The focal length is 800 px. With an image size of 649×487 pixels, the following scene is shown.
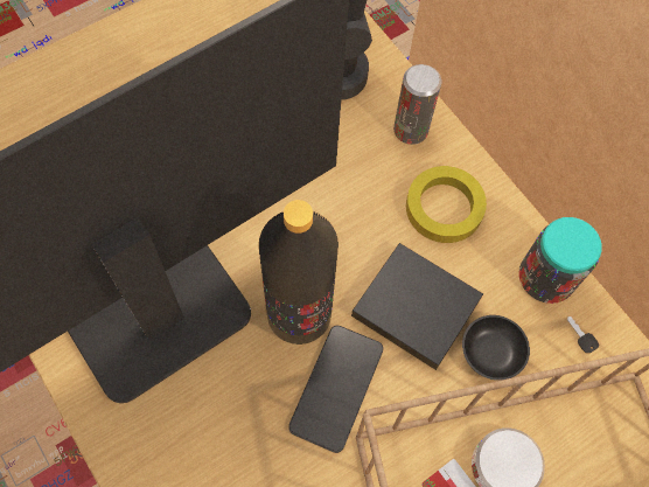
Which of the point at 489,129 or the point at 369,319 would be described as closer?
the point at 369,319

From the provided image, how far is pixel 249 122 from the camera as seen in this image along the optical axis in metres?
0.83

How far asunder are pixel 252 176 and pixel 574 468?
21.54 inches

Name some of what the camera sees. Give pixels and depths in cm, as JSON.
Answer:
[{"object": "key", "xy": [584, 338], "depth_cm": 109.0}, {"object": "monitor", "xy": [128, 179], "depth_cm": 77.6}, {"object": "bowl", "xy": [495, 347], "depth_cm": 108.0}]

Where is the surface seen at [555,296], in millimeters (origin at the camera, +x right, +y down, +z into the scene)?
(308, 70, 1079)

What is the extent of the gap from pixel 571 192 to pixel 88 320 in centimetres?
109.1

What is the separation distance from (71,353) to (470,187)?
59.8 centimetres

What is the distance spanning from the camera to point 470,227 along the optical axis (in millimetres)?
1130

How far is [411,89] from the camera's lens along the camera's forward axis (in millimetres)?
1090

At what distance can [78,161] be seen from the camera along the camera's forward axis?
70.4 centimetres

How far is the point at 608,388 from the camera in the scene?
106.6 cm

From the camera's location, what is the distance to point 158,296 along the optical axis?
0.97m

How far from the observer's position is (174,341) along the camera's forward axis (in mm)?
1066

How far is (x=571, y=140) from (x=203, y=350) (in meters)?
0.94

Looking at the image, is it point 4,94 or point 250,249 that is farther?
point 4,94

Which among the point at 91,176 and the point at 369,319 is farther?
the point at 369,319

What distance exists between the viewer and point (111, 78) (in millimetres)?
1244

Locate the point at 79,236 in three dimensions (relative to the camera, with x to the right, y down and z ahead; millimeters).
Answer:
(-245, -7, 804)
